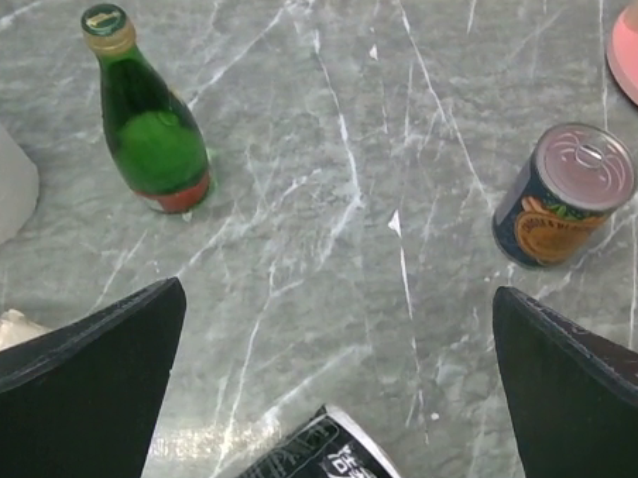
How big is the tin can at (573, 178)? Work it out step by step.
True size ≈ 12.3 cm
Opposite edges: (503, 249), (615, 138)
Size in pixels = √((615 − 503)² + (249 − 138)²) = 158 px
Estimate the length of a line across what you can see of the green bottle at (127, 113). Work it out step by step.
True size ≈ 5.3 cm
Opposite edges: (103, 126), (172, 92)
Size in pixels = √((172 − 103)² + (126 − 92)²) = 77 px
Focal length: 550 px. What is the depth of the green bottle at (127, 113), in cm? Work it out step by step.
Depth = focal length × true size ÷ size in pixels = 550 × 5.3 ÷ 77 = 37.9 cm
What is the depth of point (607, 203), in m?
0.378
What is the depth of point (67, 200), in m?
0.463
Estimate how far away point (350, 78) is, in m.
0.546
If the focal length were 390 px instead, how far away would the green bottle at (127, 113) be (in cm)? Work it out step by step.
Depth = focal length × true size ÷ size in pixels = 390 × 5.3 ÷ 77 = 26.8 cm
